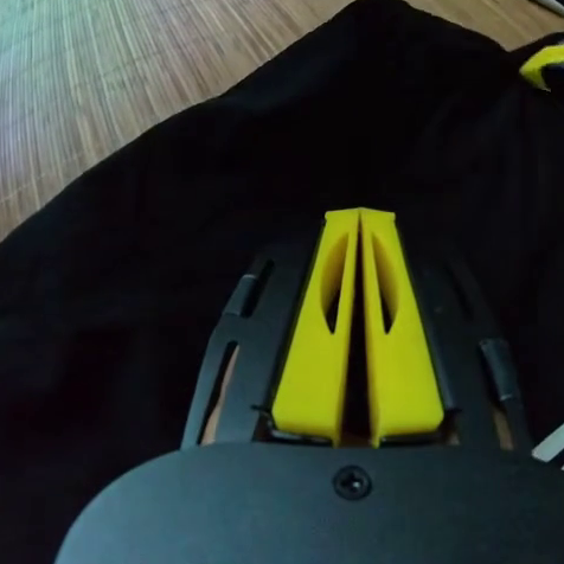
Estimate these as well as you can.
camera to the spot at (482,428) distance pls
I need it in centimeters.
Approx. 5.8 centimeters.

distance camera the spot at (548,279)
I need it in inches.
Approx. 5.7 inches.

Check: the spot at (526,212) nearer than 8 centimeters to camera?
Nope.

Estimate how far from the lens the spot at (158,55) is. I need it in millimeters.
Approx. 211 millimeters.

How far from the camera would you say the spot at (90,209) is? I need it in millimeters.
Approx. 163 millimeters.

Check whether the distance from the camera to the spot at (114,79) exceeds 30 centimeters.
Nope.

